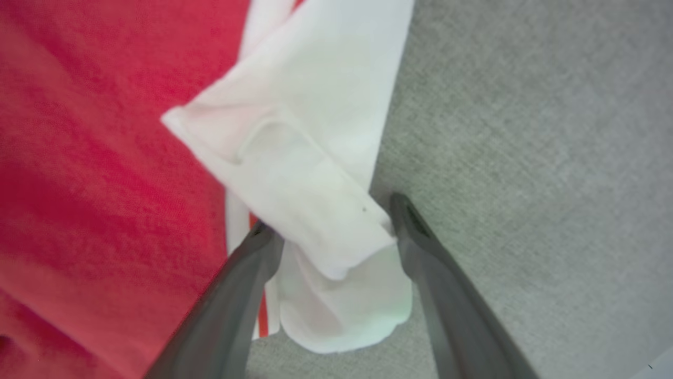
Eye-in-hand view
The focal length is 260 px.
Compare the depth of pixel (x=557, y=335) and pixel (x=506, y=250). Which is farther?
pixel (x=557, y=335)

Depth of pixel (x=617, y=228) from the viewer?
9.7 cm

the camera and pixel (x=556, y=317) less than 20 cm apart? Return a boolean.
true

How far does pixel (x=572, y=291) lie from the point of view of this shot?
11.0 cm

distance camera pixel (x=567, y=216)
9.2 cm

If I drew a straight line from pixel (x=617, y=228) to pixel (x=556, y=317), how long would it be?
5.0 cm

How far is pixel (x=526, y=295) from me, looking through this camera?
10.7 cm

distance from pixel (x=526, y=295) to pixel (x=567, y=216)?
3.9 cm

